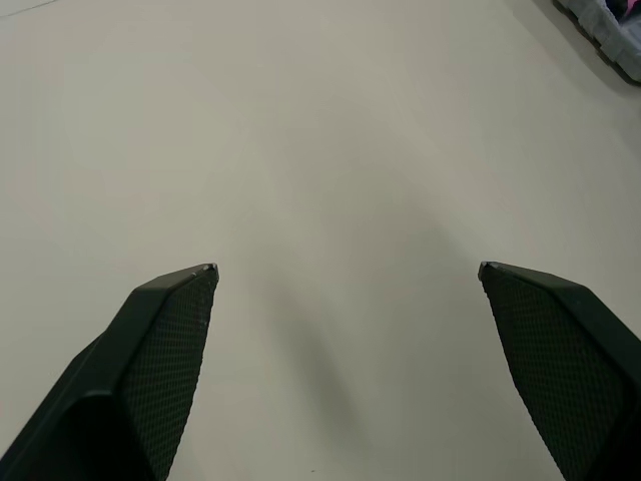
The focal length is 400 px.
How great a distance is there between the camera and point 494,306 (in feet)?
0.311

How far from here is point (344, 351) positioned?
0.170 m

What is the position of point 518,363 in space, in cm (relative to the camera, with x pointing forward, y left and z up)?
(8.4, -4.2, -2.6)

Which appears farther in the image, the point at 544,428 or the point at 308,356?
the point at 308,356

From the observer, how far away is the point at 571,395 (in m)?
0.066

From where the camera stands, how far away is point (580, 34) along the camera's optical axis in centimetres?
23.4

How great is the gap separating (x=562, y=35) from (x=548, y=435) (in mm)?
247

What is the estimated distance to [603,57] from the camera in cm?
22.9

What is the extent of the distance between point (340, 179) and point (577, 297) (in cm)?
14.1

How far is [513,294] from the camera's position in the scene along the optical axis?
85 mm

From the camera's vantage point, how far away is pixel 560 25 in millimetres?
235

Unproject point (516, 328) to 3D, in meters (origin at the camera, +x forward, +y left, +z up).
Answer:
(0.084, -0.042, -0.019)

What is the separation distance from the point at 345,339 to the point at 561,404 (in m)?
0.109

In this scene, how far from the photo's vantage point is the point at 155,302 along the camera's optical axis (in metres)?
0.069

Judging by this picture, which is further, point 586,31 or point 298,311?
point 586,31

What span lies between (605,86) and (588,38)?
0.119 feet

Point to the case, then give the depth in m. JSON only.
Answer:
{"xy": [611, 41], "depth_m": 0.236}

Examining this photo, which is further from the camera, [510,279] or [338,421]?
[338,421]
